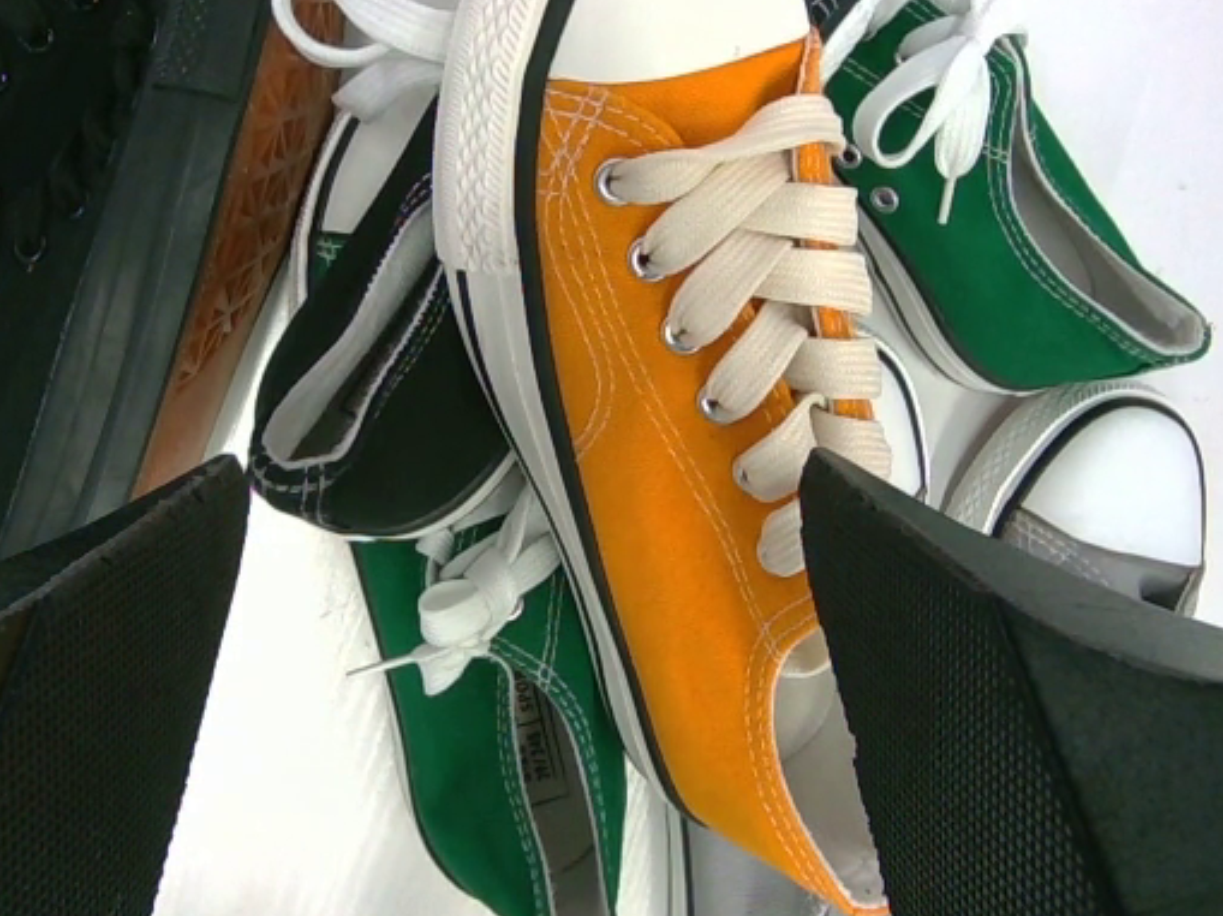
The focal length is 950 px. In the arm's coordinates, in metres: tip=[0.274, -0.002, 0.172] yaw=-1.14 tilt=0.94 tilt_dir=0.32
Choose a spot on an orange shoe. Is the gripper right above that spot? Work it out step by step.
Orange shoe: pixel (647, 224)
Spot straight below the gripper: (468, 454)
Offset right in the picture ≈ 0.031 m
Offset up in the picture ≈ 0.046 m
Picture right, in the arm's axes = (cos(yaw), sin(yaw)) = (cos(-1.14), sin(-1.14)) = (0.418, -0.909)
Picture up, in the arm's axes = (-sin(yaw), cos(yaw)) = (0.909, 0.418)
Move = offset right × picture right + offset up × picture up = 0.031 × (0.418, -0.909) + 0.046 × (0.909, 0.418) = (0.055, -0.009) m
Goal = tip + move = (0.274, -0.002) + (0.055, -0.009) = (0.329, -0.011) m
Length of the move = √(0.055² + (-0.009)²) = 0.056 m
Lined up (within 0.02 m)? 0.056 ≥ 0.02, so no
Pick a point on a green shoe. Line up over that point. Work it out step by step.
Green shoe: pixel (1017, 280)
Spot straight below the gripper: (468, 454)
Offset right in the picture ≈ 0.168 m
Offset up in the picture ≈ 0.049 m
Picture right, in the arm's axes = (cos(yaw), sin(yaw)) = (cos(-1.14), sin(-1.14)) = (0.418, -0.909)
Picture up, in the arm's axes = (-sin(yaw), cos(yaw)) = (0.909, 0.418)
Move = offset right × picture right + offset up × picture up = 0.168 × (0.418, -0.909) + 0.049 × (0.909, 0.418) = (0.115, -0.132) m
Goal = tip + move = (0.274, -0.002) + (0.115, -0.132) = (0.389, -0.134) m
Length of the move = √(0.115² + (-0.132)²) = 0.175 m
Lined up before moving (within 0.02 m)? 0.175 ≥ 0.02, so no
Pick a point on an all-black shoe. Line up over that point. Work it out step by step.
All-black shoe: pixel (97, 296)
Spot straight below the gripper: (468, 454)
Offset right in the picture ≈ -0.084 m
Offset up in the picture ≈ 0.037 m
Picture right, in the arm's axes = (cos(yaw), sin(yaw)) = (cos(-1.14), sin(-1.14)) = (0.418, -0.909)
Picture up, in the arm's axes = (-sin(yaw), cos(yaw)) = (0.909, 0.418)
Move = offset right × picture right + offset up × picture up = -0.084 × (0.418, -0.909) + 0.037 × (0.909, 0.418) = (-0.001, 0.092) m
Goal = tip + move = (0.274, -0.002) + (-0.001, 0.092) = (0.273, 0.090) m
Length of the move = √((-0.001)² + 0.092²) = 0.092 m
Lined up before moving (within 0.02 m)? 0.092 ≥ 0.02, so no
